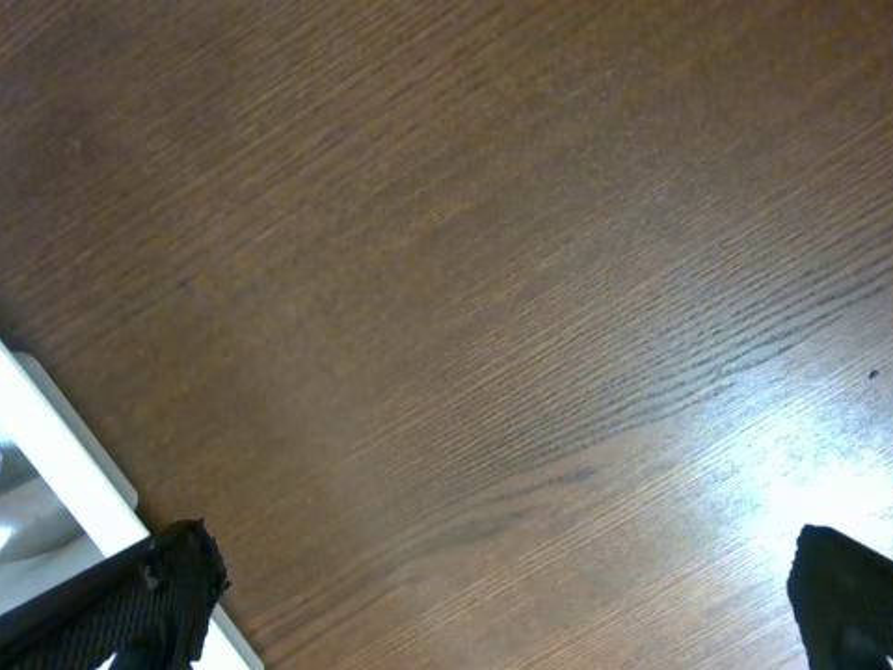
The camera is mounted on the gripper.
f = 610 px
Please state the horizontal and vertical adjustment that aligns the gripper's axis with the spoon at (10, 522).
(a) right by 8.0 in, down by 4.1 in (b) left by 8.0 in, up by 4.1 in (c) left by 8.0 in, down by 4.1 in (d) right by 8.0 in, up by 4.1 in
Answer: (c)
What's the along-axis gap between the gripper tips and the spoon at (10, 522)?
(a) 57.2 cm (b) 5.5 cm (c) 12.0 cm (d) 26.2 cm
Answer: (c)
